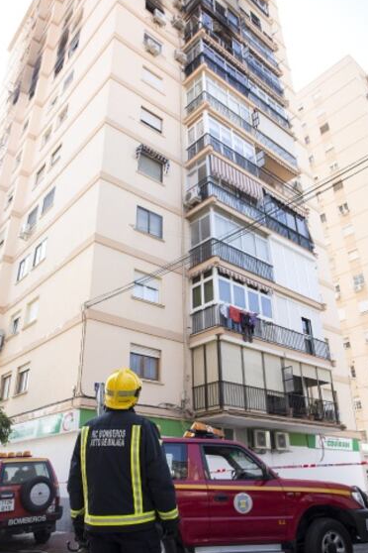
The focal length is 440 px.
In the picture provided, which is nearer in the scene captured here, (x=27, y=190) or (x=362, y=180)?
(x=27, y=190)

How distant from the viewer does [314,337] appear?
20.4 metres

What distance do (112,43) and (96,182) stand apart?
326 inches

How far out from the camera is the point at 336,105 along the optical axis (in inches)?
1790

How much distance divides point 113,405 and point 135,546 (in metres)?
0.90

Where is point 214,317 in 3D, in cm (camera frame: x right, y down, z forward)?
(112, 153, 1641)

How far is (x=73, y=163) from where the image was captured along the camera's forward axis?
65.9 ft

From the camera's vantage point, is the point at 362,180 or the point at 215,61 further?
the point at 362,180

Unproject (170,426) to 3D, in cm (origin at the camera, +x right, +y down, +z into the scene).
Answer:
(-46, 512, 1508)

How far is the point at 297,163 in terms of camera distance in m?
26.6

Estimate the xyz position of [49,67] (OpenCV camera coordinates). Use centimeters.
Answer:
(-884, -1373, 2913)

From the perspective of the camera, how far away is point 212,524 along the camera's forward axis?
5.69m

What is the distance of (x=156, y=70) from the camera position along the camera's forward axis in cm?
2222

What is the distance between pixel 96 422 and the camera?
3203mm

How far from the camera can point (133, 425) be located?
3.09 meters

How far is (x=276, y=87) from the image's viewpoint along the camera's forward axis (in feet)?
92.9

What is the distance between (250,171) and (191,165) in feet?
10.2

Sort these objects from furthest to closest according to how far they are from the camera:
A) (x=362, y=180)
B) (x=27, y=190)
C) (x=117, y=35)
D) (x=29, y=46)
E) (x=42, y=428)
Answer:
(x=362, y=180) → (x=29, y=46) → (x=27, y=190) → (x=117, y=35) → (x=42, y=428)

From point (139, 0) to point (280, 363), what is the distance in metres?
20.1

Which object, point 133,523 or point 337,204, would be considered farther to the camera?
point 337,204

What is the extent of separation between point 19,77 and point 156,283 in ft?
76.5

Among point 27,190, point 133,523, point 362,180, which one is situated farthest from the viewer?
point 362,180

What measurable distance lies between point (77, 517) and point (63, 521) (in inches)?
400
